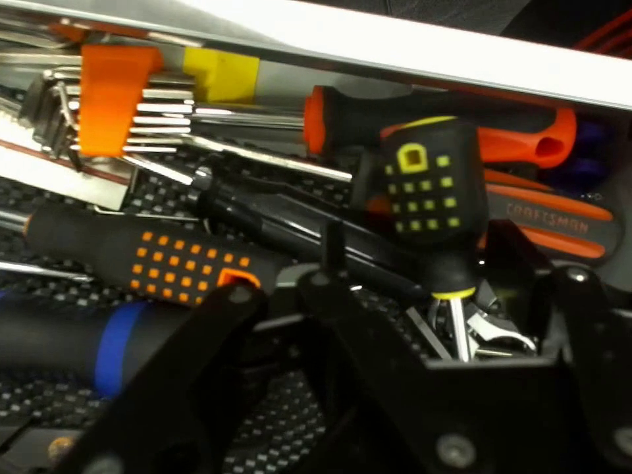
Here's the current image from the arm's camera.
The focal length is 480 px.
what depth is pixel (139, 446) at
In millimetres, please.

75 millimeters

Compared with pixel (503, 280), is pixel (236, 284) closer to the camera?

yes

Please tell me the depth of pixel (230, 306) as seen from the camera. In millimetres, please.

112 millimeters

